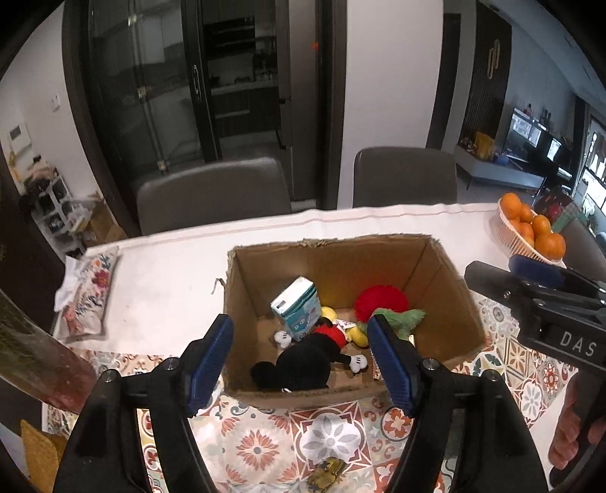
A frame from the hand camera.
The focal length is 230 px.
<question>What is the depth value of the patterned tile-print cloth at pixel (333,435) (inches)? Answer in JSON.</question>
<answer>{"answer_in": 9.0}</answer>
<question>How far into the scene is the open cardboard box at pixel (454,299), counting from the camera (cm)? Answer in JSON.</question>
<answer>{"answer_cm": 20.8}</answer>
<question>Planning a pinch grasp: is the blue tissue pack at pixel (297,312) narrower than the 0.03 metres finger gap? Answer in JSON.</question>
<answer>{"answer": false}</answer>
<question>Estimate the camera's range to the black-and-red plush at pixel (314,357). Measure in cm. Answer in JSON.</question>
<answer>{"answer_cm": 24.3}</answer>
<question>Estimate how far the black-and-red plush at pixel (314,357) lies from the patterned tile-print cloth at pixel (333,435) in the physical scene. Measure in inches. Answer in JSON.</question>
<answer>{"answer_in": 4.6}</answer>
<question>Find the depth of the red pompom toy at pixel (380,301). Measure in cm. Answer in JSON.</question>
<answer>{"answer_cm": 28.9}</answer>
